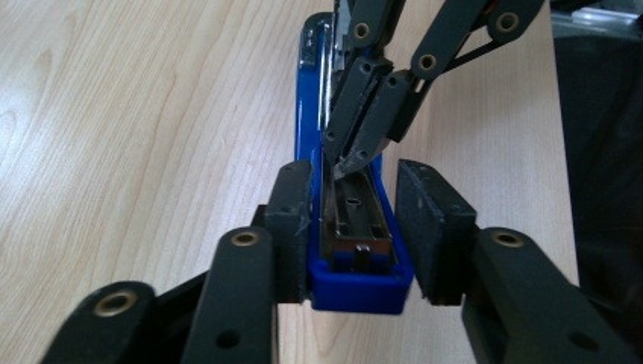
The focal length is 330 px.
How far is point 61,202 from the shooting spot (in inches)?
7.32

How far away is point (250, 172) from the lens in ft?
0.64

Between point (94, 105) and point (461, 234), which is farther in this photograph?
point (94, 105)

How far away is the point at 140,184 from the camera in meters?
0.19

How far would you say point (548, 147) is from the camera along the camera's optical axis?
0.20 meters

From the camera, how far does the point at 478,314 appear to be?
66mm

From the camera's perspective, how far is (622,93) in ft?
0.80

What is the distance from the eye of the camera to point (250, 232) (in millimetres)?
71

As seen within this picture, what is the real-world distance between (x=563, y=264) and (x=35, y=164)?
0.31 metres

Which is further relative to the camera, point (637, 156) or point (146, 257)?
point (637, 156)

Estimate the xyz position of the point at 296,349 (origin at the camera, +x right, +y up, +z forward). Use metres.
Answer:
(-0.012, -0.082, 0.160)

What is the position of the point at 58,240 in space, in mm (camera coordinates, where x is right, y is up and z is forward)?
(-144, -32, 178)

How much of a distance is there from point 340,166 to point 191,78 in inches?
6.26

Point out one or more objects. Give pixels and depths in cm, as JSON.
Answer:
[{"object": "blue stapler", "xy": [357, 291], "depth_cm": 7.5}]

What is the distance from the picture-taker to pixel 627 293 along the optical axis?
19.2cm

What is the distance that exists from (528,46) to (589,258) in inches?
5.87

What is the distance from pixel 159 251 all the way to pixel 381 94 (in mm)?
143

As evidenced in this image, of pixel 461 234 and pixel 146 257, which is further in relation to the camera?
pixel 146 257
